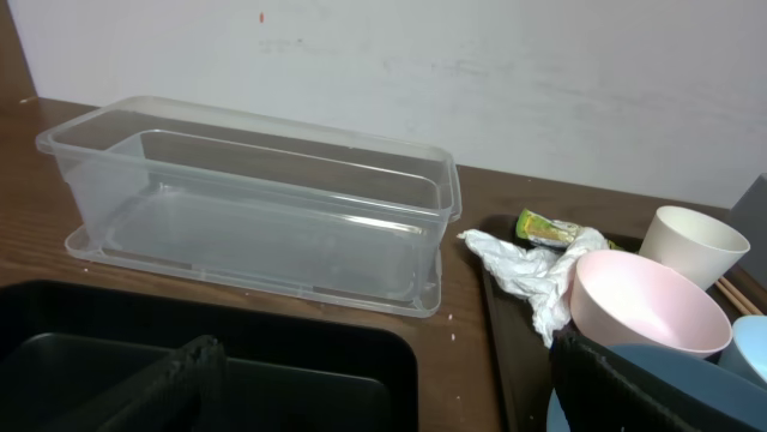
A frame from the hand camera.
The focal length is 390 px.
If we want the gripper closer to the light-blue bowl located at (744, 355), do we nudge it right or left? Right
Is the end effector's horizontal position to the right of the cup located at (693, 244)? Nope
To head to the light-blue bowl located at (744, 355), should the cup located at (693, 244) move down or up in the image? Down
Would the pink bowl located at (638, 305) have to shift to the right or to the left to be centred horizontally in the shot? Left
